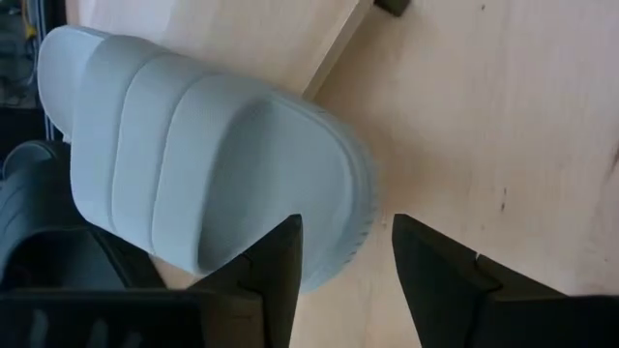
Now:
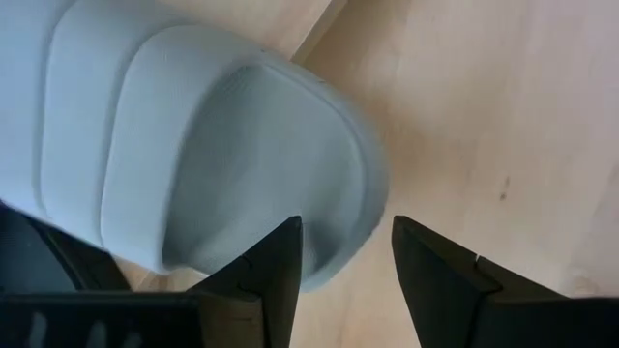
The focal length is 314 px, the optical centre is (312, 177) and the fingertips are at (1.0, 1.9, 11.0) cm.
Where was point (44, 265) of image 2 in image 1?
[99, 267]
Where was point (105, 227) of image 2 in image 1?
[155, 236]
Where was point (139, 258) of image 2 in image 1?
[180, 263]
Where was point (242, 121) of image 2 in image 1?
[257, 145]
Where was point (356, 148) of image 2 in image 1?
[347, 160]
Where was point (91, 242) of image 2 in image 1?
[139, 250]
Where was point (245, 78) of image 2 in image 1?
[259, 112]
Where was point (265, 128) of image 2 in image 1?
[275, 149]
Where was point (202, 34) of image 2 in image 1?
[225, 81]
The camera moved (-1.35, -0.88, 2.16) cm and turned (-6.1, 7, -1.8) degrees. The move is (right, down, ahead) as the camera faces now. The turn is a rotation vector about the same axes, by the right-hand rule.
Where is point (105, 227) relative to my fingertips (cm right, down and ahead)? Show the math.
In image 1: (155, 236)
Lens distortion: small
With the camera's turn undone = (155, 236) rotated by (6.1, -7, 1.8) degrees = (105, 199)
Shift in y = 199 - 227 = -28 px
Pixels from centre = 199 - 177 = 22 px
Depth = (focal length · move down - pixels from centre · move ahead) / shift = (314 · (-0.88) - 22 · 2.16) / (-28) = (-276.32 - 47.52) / (-28) = -323.84 / (-28) = 11.6 cm
Right of the camera = (x - centre x) · depth / focal length = (105 - 312) · 11.6 / 314 = -7.6 cm
Down from the camera = (y - centre y) · depth / focal length = (227 - 177) · 11.6 / 314 = 1.8 cm
Offset = (right, down, depth) - fingertips = (-7.6, 1.8, 11.6) - (1.0, 1.9, 11.0) = (-8.6, -0.1, 0.6) cm
If I closed now, would that point be between the fingertips? no
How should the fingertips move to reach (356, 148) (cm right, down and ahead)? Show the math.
In image 1: (347, 160)
Lens distortion: small
With the camera's turn undone = (347, 160) rotated by (6.1, -7, 1.8) degrees = (310, 127)
Shift in x = 310 - 356 = -46 px
Pixels from centre = 310 - 312 = -2 px
Depth = (focal length · move right - pixels from centre · move ahead) / shift = (314 · (-1.35) - (-2) · 2.16) / (-46) = (-423.9 - (-4.32)) / (-46) = -419.58 / (-46) = 9.1 cm
Right of the camera = (x - centre x) · depth / focal length = (356 - 312) · 9.1 / 314 = 1.3 cm
Down from the camera = (y - centre y) · depth / focal length = (148 - 177) · 9.1 / 314 = -0.8 cm
Offset = (right, down, depth) - fingertips = (1.3, -0.8, 9.1) - (1.0, 1.9, 11.0) = (0.3, -2.7, -1.9) cm
If I closed now, would that point be between the fingertips? no
